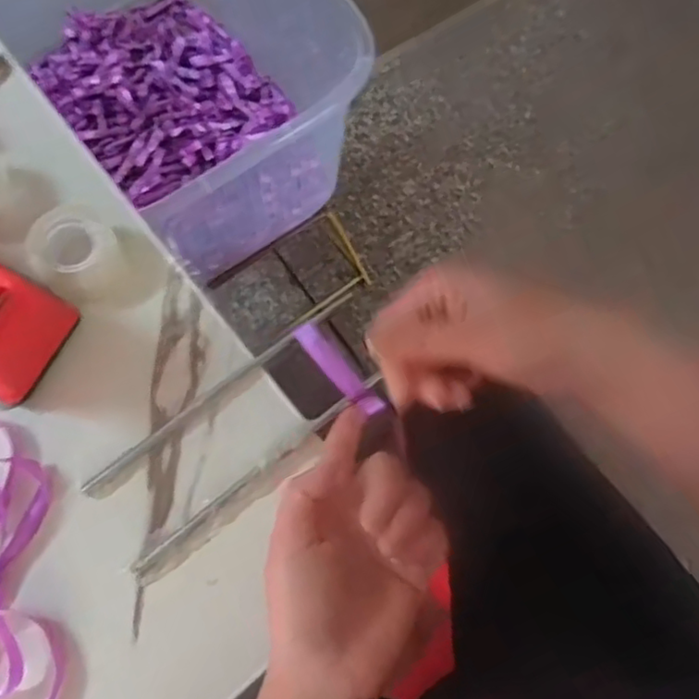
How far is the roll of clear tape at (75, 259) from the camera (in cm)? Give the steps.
Edge pixels: (38, 218), (114, 288)
Actual size ≈ 5.8 cm
Apparent size = √((114 − 38)² + (288 − 218)²) = 103 px
Focal length ≈ 650 px
Depth = focal length × actual size ÷ apparent size = 650 × 5.8 ÷ 103 = 36.6 cm
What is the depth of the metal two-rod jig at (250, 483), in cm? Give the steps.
Edge pixels: (96, 482), (349, 294)
Actual size ≈ 17.3 cm
Apparent size = √((349 − 96)² + (482 − 294)²) = 315 px
Depth = focal length × actual size ÷ apparent size = 650 × 17.3 ÷ 315 = 35.7 cm
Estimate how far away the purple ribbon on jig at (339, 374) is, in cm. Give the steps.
Edge pixels: (301, 325), (377, 413)
Actual size ≈ 6.5 cm
Apparent size = √((377 − 301)² + (413 − 325)²) = 116 px
Depth = focal length × actual size ÷ apparent size = 650 × 6.5 ÷ 116 = 36.4 cm
